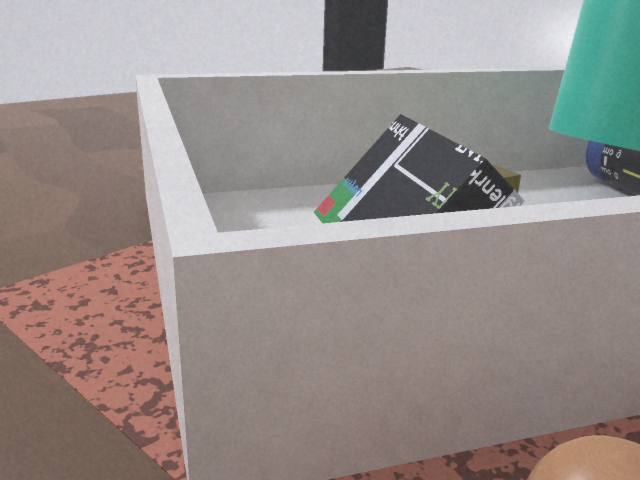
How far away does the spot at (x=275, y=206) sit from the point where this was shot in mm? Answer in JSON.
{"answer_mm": 376}
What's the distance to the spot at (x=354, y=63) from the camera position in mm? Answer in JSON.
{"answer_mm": 3241}
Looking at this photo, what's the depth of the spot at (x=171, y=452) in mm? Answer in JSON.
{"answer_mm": 188}
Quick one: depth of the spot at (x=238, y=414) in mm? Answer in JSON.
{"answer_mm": 162}
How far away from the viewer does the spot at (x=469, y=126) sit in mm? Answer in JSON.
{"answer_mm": 432}
